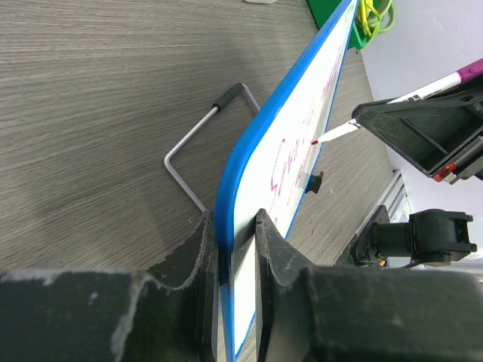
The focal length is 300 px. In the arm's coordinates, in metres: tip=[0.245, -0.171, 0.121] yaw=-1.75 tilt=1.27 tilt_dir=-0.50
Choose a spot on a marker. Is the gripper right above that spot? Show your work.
Marker: at (472, 71)
Spot straight below the gripper: (133, 233)
Error right in the picture ≈ 0.169 m
Error up in the picture ≈ 0.125 m
Picture right, in the arm's axes = (cos(yaw), sin(yaw)) = (cos(-1.75), sin(-1.75)) = (-0.178, -0.984)
Picture up, in the arm's axes = (-sin(yaw), cos(yaw)) = (0.984, -0.178)
Move = error right × picture right + error up × picture up = 0.169 × (-0.178, -0.984) + 0.125 × (0.984, -0.178) = (0.093, -0.189) m
New position = tip + move = (0.245, -0.171) + (0.093, -0.189) = (0.338, -0.360) m
Distance to move = √(0.093² + (-0.189)²) = 0.211 m
Lined up (within 0.02 m)? 0.211 ≥ 0.02, so no
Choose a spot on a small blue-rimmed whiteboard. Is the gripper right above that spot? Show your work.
Small blue-rimmed whiteboard: at (270, 164)
Spot straight below the gripper: (133, 233)
Error right in the picture ≈ 0.000 m
Error up in the picture ≈ 0.023 m
Picture right, in the arm's axes = (cos(yaw), sin(yaw)) = (cos(-1.75), sin(-1.75)) = (-0.178, -0.984)
Picture up, in the arm's axes = (-sin(yaw), cos(yaw)) = (0.984, -0.178)
Move = error right × picture right + error up × picture up = 0.000 × (-0.178, -0.984) + 0.023 × (0.984, -0.178) = (0.023, -0.004) m
New position = tip + move = (0.245, -0.171) + (0.023, -0.004) = (0.268, -0.175) m
Distance to move = √(0.023² + (-0.004)²) = 0.023 m
Lined up (within 0.02 m)? 0.023 ≥ 0.02, so no
